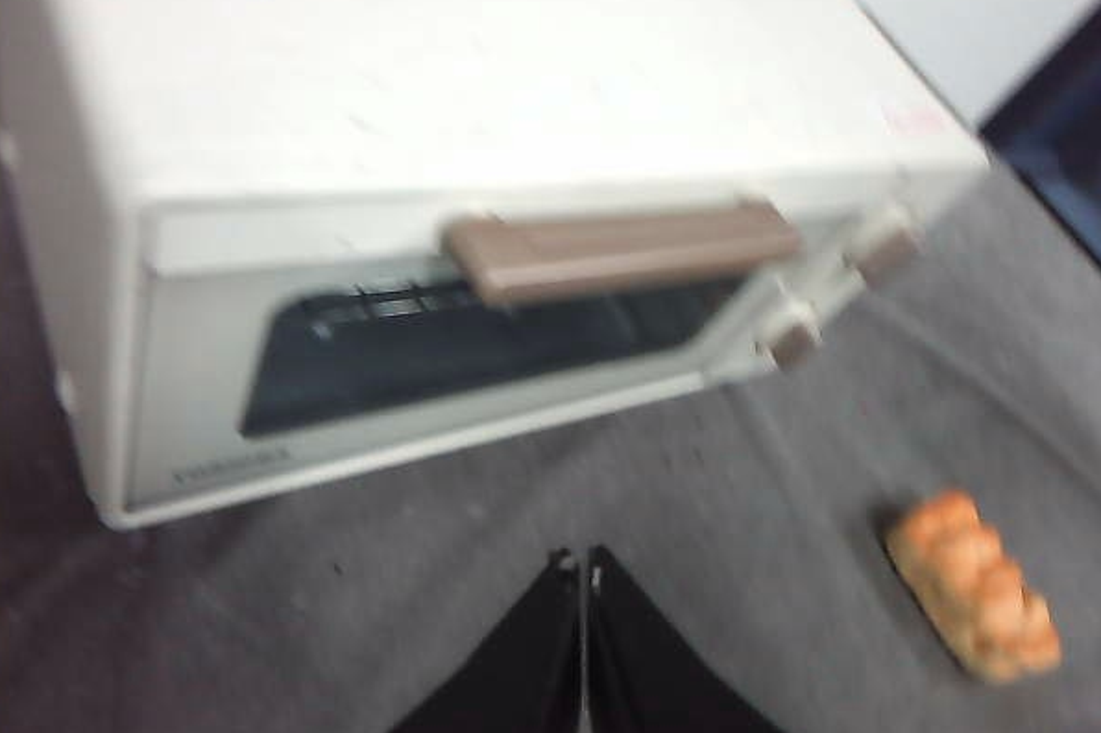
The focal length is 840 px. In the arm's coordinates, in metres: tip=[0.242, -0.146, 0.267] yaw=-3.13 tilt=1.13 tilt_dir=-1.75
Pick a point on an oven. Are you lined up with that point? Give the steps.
Oven: pixel (442, 150)
Where the gripper would land, going straight down: below the picture
Gap right in the picture ~ -0.030 m
Gap up in the picture ~ 0.137 m
Picture right, in the arm's axes = (cos(yaw), sin(yaw)) = (cos(-3.13), sin(-3.13)) = (-1.000, -0.012)
Picture up, in the arm's axes = (-sin(yaw), cos(yaw)) = (0.012, -1.000)
Move = gap right * picture right + gap up * picture up = -0.030 * (-1.000, -0.012) + 0.137 * (0.012, -1.000) = (0.032, -0.137) m
Goal = tip + move = (0.242, -0.146) + (0.032, -0.137) = (0.274, -0.283) m
Distance to move = sqrt(0.032**2 + (-0.137)**2) = 0.141 m
Lined up (within 0.02 m)? 0.141 >= 0.02, so no
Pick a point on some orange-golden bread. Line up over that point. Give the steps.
Orange-golden bread: pixel (974, 584)
Where the gripper would land, going straight down: below the picture
Gap right in the picture ~ 0.313 m
Gap up in the picture ~ 0.164 m
Picture right, in the arm's axes = (cos(yaw), sin(yaw)) = (cos(-3.13), sin(-3.13)) = (-1.000, -0.012)
Picture up, in the arm's axes = (-sin(yaw), cos(yaw)) = (0.012, -1.000)
Move = gap right * picture right + gap up * picture up = 0.313 * (-1.000, -0.012) + 0.164 * (0.012, -1.000) = (-0.311, -0.168) m
Goal = tip + move = (0.242, -0.146) + (-0.311, -0.168) = (-0.069, -0.314) m
Distance to move = sqrt((-0.311)**2 + (-0.168)**2) = 0.353 m
Already lined up (within 0.02 m)? 0.353 >= 0.02, so no
